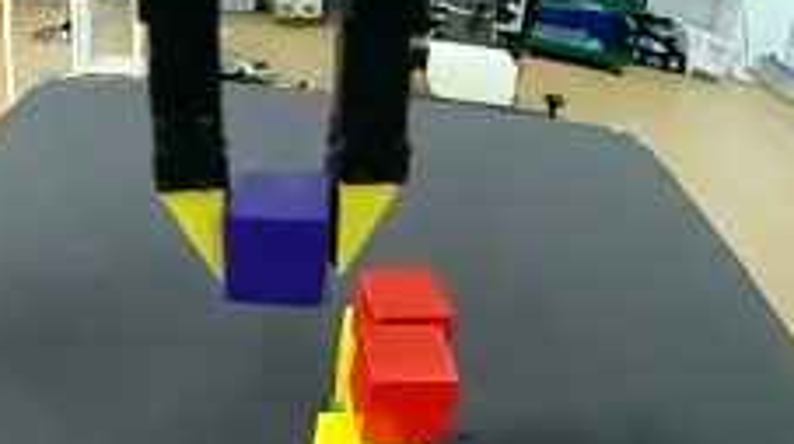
A gripper closing on the purple cube near column 278, row 208 needs an opening of about 1.2 in.
The distance from the camera to the purple cube near column 278, row 208 comes out to 8.3 in.
To grasp the red cube near column 400, row 372, the gripper must open about 1.3 in.
The camera is separated from the red cube near column 400, row 372 by 9.4 in.
